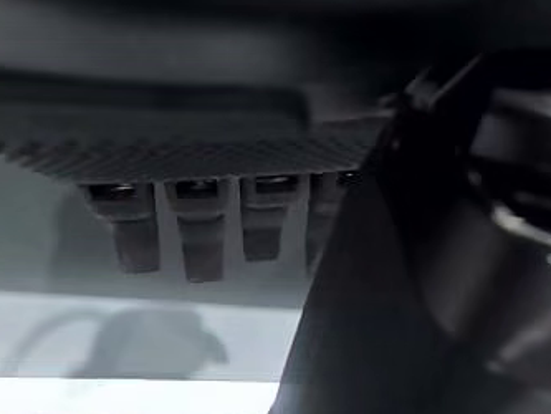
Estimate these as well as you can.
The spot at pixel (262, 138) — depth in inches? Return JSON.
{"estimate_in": 3.0}
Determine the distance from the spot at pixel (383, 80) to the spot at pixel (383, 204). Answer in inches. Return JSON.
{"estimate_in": 0.6}
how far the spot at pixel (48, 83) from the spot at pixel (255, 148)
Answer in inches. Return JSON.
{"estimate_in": 1.3}
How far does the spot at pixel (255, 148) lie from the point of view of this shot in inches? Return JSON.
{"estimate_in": 3.2}
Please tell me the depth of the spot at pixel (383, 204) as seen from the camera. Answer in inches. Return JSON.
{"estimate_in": 2.4}
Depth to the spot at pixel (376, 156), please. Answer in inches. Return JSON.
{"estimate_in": 2.7}
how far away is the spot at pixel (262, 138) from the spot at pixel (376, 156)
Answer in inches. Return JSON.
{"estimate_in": 0.7}
